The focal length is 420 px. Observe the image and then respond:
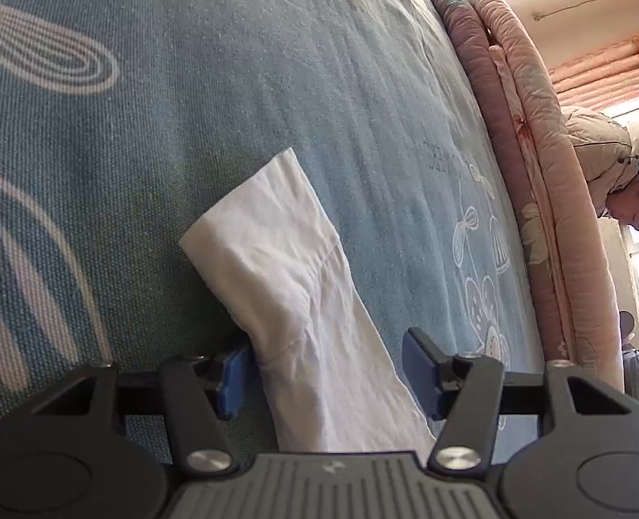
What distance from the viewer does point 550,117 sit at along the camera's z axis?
0.785 metres

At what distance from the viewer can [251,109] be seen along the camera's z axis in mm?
189

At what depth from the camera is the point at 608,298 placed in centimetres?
73.1

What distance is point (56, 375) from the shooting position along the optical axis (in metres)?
0.096

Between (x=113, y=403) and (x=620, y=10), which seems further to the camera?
(x=620, y=10)

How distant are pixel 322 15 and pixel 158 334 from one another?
271mm

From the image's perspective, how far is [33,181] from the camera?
0.335ft

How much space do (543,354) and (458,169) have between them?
0.563 meters

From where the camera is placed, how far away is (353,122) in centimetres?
27.4

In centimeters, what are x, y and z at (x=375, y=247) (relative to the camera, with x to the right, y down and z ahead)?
(3.4, -0.7, 25.6)

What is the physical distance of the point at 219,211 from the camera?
5.54 inches

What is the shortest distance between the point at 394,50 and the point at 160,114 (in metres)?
0.342

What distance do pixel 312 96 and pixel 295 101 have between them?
0.073 ft

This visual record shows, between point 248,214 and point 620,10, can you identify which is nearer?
point 248,214

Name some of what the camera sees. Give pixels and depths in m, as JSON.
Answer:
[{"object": "sleeve", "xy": [293, 274], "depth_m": 0.150}, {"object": "bed", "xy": [111, 81], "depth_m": 0.129}]

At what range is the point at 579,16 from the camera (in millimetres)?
1754

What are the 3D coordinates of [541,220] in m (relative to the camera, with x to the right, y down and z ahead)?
(0.468, -0.078, 0.803)

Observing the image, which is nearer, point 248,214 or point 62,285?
point 62,285
